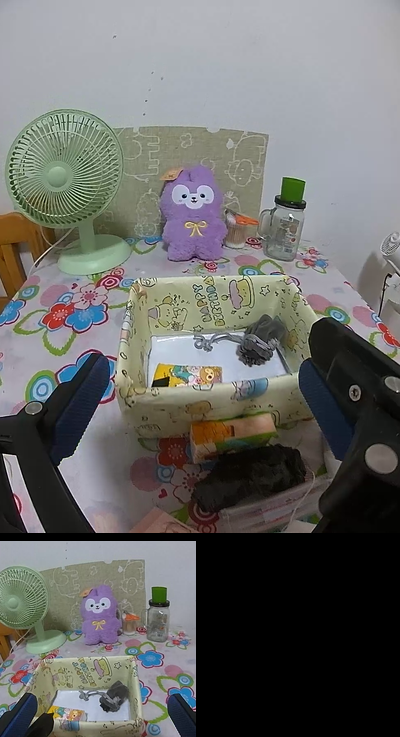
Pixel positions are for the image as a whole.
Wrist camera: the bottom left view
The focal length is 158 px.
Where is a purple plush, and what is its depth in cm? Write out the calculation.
Location: (99, 615)
Edges: (81, 616), (116, 613)
Apparent size = sqrt((116 - 81)**2 + (616 - 613)**2) = 35 px
Actual size ~ 12.8 cm
Depth = focal length * actual size / apparent size = 158 * 12.8 / 35 = 57.8 cm
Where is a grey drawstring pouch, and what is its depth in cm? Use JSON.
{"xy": [113, 697], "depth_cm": 28.0}
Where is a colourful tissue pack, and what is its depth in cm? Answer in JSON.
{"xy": [68, 713], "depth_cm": 27.3}
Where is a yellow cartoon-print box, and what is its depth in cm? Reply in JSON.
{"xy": [103, 733], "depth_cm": 19.1}
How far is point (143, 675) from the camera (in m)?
0.395
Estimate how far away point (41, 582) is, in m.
0.409
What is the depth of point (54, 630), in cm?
66.0
